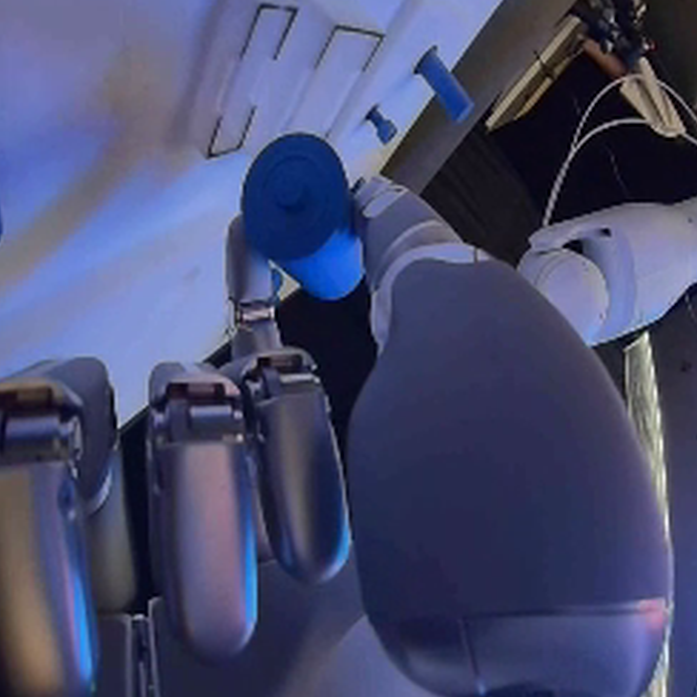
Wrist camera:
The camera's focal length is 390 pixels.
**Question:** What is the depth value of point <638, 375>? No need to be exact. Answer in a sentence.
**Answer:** Measured from the camera, point <638, 375> is 2.67 m away.

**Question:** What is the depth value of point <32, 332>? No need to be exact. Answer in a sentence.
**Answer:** Measured from the camera, point <32, 332> is 0.13 m away.

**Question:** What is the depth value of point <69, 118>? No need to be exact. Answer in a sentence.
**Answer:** Measured from the camera, point <69, 118> is 0.08 m away.

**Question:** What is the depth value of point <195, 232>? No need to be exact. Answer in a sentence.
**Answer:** Measured from the camera, point <195, 232> is 0.19 m away.

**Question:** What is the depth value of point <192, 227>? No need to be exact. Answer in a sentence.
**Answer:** Measured from the camera, point <192, 227> is 0.18 m away.

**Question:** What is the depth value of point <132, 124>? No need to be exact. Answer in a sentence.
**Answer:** Measured from the camera, point <132, 124> is 0.10 m away.

